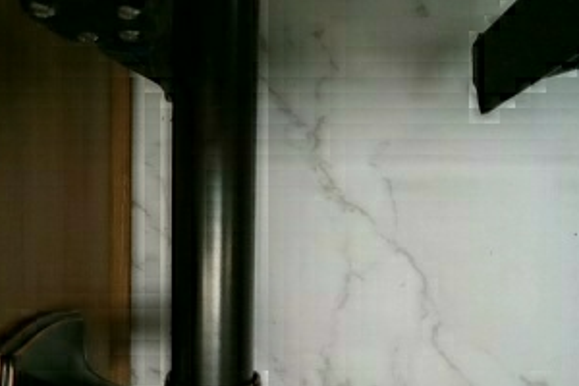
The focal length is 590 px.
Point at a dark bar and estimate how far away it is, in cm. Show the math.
Location: (215, 8)
Edges: (174, 185), (253, 186)
Apparent size = √((253 − 174)² + (186 − 185)²) = 79 px
True size ≈ 2.0 cm
Distance = focal length × true size ÷ apparent size = 590 × 2.0 ÷ 79 = 14.9 cm
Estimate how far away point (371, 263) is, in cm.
21.8
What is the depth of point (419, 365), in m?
0.216
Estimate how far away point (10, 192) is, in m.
0.148
